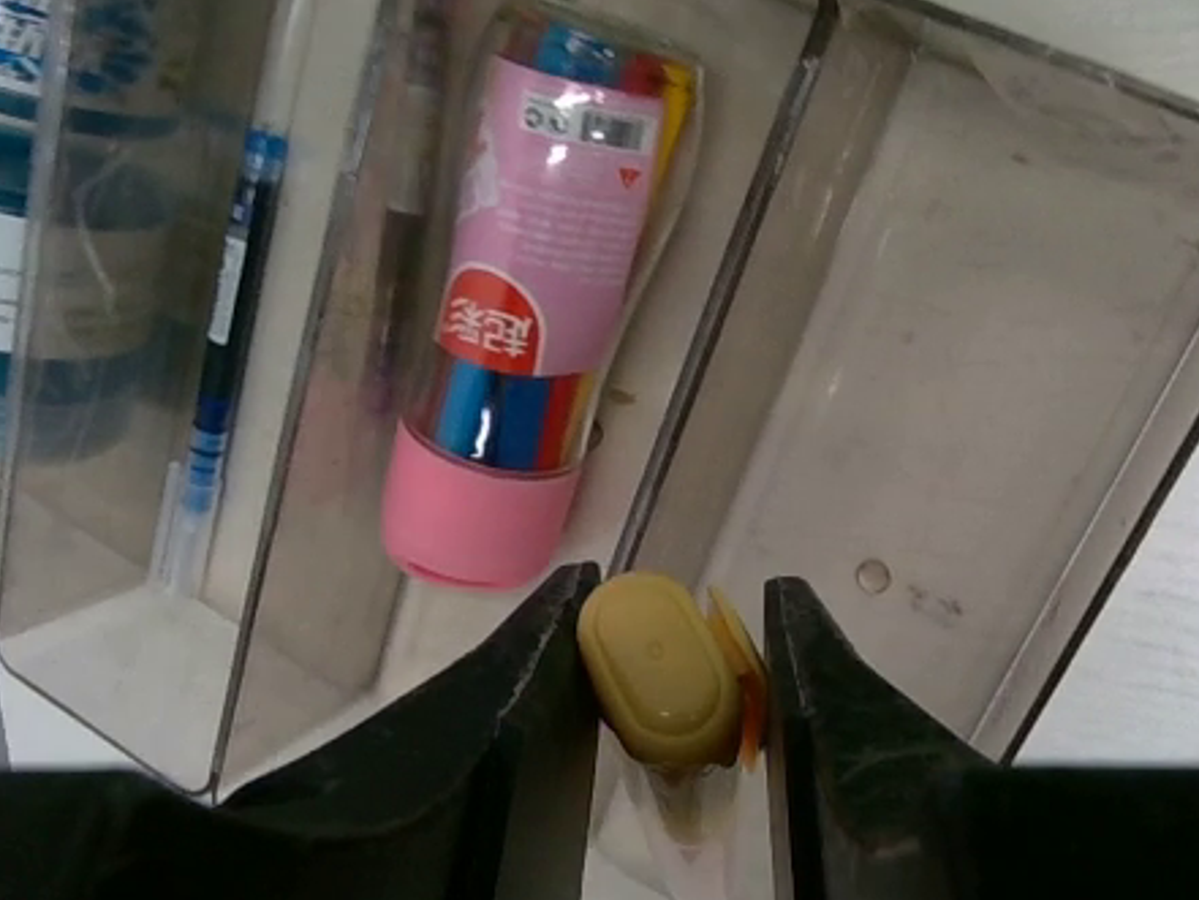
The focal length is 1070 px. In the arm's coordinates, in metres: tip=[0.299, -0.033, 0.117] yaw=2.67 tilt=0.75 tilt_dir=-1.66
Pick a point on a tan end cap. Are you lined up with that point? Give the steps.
Tan end cap: pixel (651, 667)
Where the gripper would land if it went straight down: (854, 468)
Error right in the picture: about 0.007 m, ignoring height (the point only appears left of the landing spot because of the viewpoint)
Error up in the picture: about 0.001 m
Picture right, in the arm's axes = (cos(yaw), sin(yaw)) = (cos(2.67), sin(2.67)) = (-0.891, 0.454)
Picture up, in the arm's axes = (-sin(yaw), cos(yaw)) = (-0.454, -0.891)
Move = error right * picture right + error up * picture up = 0.007 * (-0.891, 0.454) + 0.001 * (-0.454, -0.891) = (-0.007, 0.002) m
New position = tip + move = (0.299, -0.033) + (-0.007, 0.002) = (0.292, -0.031) m
Distance to move = sqrt((-0.007)^2 + 0.002^2) = 0.007 m
Lined up (within 0.02 m)? 0.007 < 0.02, so yes
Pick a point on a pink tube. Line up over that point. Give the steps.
Pink tube: pixel (528, 333)
Where the gripper would land if it went straight down: (854, 468)
Error right in the picture: about -0.059 m
Error up in the picture: about 0.032 m
Picture right, in the arm's axes = (cos(yaw), sin(yaw)) = (cos(2.67), sin(2.67)) = (-0.891, 0.454)
Picture up, in the arm's axes = (-sin(yaw), cos(yaw)) = (-0.454, -0.891)
Move = error right * picture right + error up * picture up = -0.059 * (-0.891, 0.454) + 0.032 * (-0.454, -0.891) = (0.038, -0.055) m
New position = tip + move = (0.299, -0.033) + (0.038, -0.055) = (0.337, -0.088) m
Distance to move = sqrt(0.038^2 + (-0.055)^2) = 0.067 m
Lined up already (within 0.02 m)? 0.067 >= 0.02, so no
